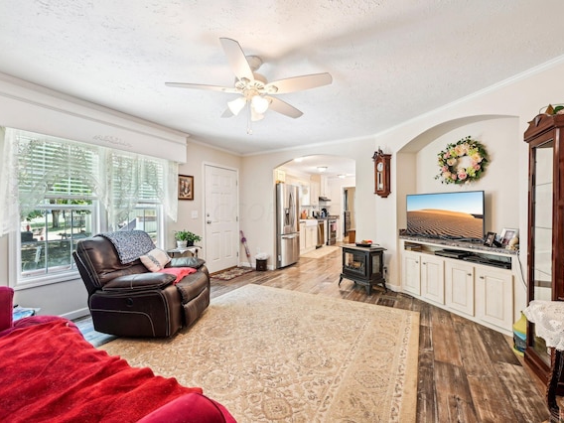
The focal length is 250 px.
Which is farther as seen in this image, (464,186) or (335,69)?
(464,186)

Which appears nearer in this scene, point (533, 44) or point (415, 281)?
point (533, 44)

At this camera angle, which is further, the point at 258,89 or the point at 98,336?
the point at 98,336

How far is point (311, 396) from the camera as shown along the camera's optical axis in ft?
5.50

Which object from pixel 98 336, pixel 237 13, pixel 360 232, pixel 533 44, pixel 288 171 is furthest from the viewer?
pixel 288 171

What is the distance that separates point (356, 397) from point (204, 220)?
366 centimetres

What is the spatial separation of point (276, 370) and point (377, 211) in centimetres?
293

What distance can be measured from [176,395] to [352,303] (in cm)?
277

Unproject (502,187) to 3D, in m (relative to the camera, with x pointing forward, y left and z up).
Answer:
(2.95, -2.51, 0.28)

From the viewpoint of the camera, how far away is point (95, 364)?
105cm

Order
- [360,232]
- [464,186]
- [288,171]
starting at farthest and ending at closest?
[288,171]
[360,232]
[464,186]

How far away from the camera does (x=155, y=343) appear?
2.29 meters

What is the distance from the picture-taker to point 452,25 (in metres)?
1.70

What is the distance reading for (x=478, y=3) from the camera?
1525 millimetres

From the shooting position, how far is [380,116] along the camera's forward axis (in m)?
3.34

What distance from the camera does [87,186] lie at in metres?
2.96

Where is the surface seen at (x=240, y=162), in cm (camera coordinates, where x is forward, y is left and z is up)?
(551, 91, 107)

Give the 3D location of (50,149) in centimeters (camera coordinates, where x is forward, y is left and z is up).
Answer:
(260, 243, 65)

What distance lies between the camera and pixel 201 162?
14.9 ft

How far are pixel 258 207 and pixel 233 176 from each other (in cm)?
84

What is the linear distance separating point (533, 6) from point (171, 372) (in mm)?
3402

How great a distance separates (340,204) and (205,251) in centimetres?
574

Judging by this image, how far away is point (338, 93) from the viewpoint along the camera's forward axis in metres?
2.66
